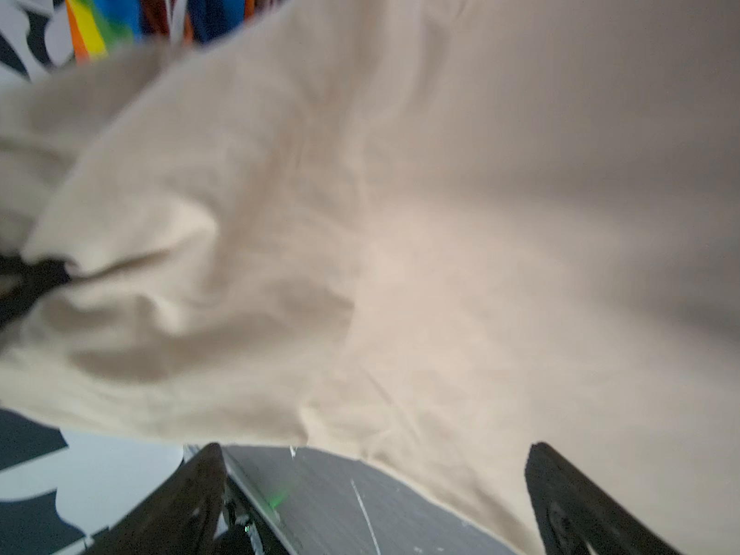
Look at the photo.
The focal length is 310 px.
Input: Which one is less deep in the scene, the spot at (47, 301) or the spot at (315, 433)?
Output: the spot at (47, 301)
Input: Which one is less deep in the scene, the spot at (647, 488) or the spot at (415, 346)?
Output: the spot at (647, 488)
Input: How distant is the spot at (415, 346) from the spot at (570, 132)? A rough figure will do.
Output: around 13 cm
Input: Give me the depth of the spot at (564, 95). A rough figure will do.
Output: around 14 cm
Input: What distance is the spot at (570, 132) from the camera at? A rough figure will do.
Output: around 14 cm
